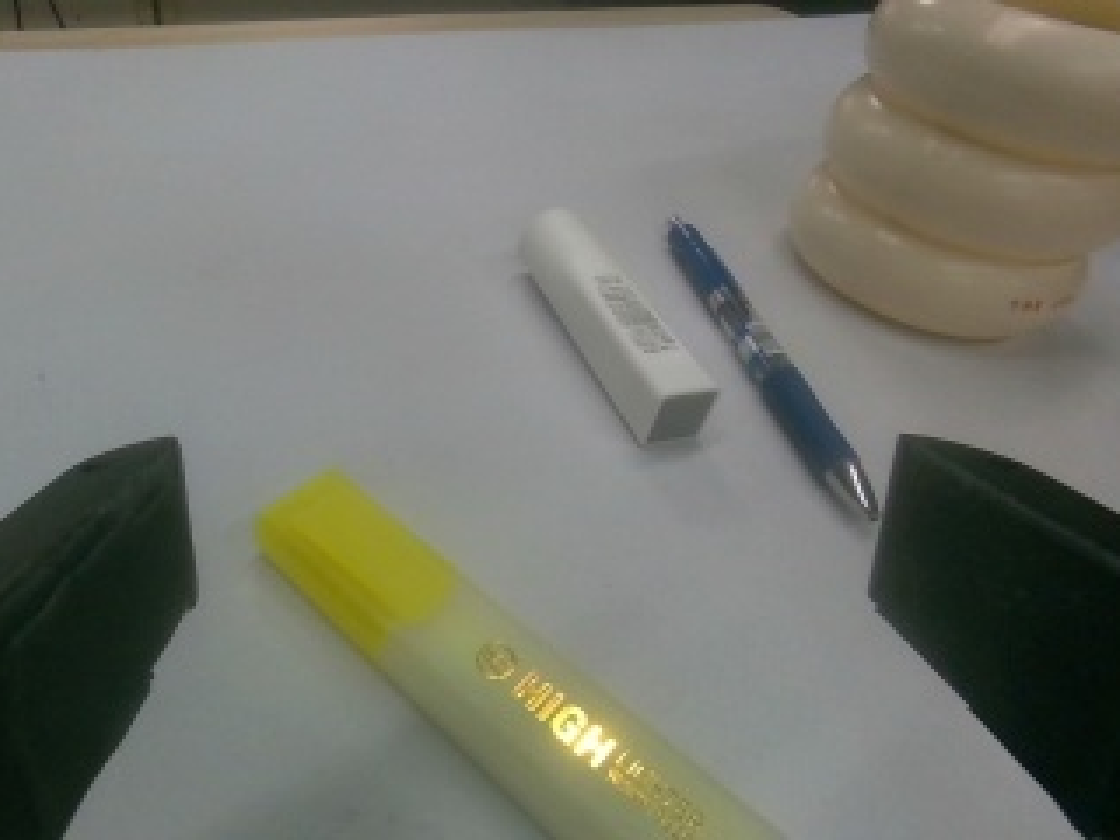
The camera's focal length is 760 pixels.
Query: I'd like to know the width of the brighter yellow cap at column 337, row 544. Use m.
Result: 0.022 m wide.
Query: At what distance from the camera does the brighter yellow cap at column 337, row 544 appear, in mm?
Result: 152 mm or so.
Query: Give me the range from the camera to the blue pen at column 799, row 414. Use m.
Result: Estimated at 0.210 m.
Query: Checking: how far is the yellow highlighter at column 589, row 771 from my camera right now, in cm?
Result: About 12.3 cm.
